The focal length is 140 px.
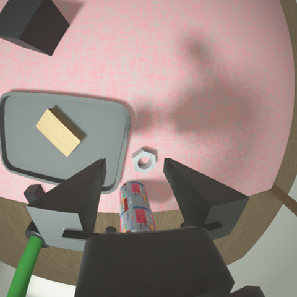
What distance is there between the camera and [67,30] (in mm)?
156

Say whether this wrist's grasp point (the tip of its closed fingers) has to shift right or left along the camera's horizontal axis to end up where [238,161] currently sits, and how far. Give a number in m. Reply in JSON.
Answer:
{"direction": "right", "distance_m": 0.246}

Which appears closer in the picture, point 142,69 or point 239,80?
point 142,69

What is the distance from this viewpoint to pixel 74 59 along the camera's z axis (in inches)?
7.09

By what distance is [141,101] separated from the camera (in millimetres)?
227

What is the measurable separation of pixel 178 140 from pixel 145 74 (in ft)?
0.431

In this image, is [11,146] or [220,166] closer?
[11,146]

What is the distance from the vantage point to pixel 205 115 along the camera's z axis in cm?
25.7

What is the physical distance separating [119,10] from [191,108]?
0.225 metres

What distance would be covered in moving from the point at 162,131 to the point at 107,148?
0.332 ft

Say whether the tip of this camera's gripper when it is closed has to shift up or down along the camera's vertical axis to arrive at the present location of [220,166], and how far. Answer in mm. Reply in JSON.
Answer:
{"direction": "down", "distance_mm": 23}

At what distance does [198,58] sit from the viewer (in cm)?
21.8

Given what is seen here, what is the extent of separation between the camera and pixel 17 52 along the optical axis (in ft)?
0.465

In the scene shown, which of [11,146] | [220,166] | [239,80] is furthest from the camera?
[220,166]

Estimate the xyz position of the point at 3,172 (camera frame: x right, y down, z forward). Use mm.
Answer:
(-347, 61, 209)

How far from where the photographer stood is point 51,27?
0.386ft

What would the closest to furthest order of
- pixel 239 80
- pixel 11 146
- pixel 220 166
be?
1. pixel 11 146
2. pixel 239 80
3. pixel 220 166

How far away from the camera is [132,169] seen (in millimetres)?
266

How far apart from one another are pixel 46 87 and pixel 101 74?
0.100 m

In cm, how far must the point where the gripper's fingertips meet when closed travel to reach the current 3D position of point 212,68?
23.5

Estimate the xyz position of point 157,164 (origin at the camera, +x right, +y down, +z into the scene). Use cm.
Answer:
(1.7, 3.1, 27.2)

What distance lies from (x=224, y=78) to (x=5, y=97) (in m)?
0.431

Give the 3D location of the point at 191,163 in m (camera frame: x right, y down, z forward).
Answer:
(0.091, 0.031, 0.287)

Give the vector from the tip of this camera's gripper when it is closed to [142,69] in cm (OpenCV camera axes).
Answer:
(0.7, -14.7, 5.9)

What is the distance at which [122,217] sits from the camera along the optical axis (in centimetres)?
19.3

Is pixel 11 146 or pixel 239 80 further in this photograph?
pixel 239 80

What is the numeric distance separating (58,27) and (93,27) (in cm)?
6.0
